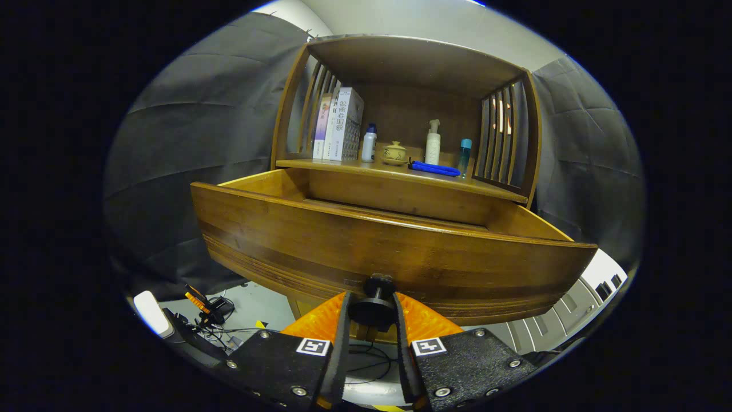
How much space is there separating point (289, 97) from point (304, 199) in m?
0.294

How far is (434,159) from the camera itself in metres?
0.539

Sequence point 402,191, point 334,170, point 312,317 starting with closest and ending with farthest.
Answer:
point 312,317 < point 334,170 < point 402,191

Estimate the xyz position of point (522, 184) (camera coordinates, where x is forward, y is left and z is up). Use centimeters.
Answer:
(29.7, -32.2, 7.1)

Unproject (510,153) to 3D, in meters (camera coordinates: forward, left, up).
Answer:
(0.347, -0.350, 0.174)

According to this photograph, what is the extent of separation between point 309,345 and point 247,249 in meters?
0.151

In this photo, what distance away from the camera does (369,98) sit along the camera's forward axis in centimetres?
55.7

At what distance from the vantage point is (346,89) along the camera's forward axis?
396mm

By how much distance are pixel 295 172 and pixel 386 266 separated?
354 mm

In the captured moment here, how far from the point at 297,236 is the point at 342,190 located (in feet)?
1.085

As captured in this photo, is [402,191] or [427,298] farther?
[402,191]

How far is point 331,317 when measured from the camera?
0.332ft

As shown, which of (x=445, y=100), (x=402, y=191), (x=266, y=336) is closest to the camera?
(x=266, y=336)

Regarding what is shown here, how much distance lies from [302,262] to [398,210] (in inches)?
13.16

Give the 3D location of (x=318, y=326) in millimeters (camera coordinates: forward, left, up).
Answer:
(88, 31, -76)

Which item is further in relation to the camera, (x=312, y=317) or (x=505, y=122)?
(x=505, y=122)

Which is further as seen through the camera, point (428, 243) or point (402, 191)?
point (402, 191)

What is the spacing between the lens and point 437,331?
0.078 meters

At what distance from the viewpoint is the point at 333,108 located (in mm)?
433

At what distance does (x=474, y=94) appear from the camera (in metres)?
0.446

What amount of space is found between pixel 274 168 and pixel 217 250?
0.232 meters

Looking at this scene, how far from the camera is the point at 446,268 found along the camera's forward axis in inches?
5.17

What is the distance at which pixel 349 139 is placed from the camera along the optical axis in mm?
502
